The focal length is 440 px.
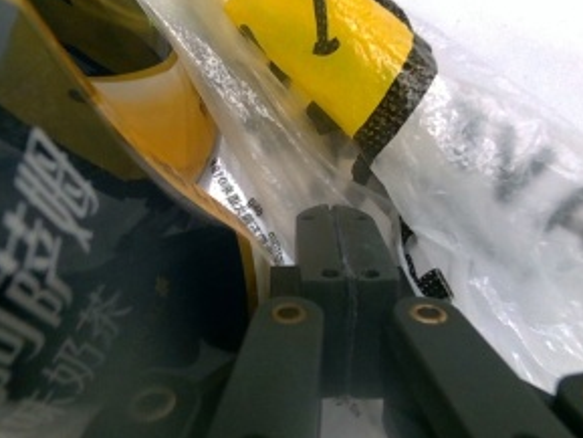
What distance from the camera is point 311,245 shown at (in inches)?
3.60

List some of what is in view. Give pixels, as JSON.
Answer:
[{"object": "bag", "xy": [511, 206]}]

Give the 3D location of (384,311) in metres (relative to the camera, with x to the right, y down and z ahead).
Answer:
(0.017, 0.017, 0.081)

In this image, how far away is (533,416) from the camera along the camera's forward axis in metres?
0.050

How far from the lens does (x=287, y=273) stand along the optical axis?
8.8 cm

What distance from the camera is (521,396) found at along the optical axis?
2.10 inches

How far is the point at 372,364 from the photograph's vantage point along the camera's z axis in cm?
8.1

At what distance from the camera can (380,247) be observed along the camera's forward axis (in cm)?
9.1

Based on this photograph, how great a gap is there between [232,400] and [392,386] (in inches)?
1.28

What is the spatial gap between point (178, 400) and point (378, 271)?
0.043 meters

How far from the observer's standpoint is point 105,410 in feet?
0.178

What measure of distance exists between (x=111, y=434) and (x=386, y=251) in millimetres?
59

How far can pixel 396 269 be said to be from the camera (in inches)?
3.29

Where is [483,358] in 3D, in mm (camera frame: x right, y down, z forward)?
(27, 19, 61)
